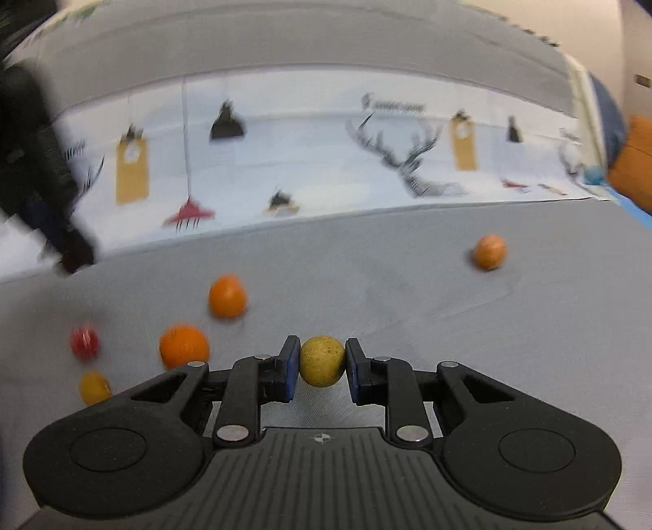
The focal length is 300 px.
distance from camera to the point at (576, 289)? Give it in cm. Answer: 26.7 centimetres
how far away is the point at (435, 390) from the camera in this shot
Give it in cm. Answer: 8.8 centimetres
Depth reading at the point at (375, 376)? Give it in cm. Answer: 9.8 centimetres
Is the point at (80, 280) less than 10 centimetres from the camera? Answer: No
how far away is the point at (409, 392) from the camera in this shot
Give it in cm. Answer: 7.6 centimetres
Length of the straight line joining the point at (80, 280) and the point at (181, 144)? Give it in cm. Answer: 26.0 centimetres
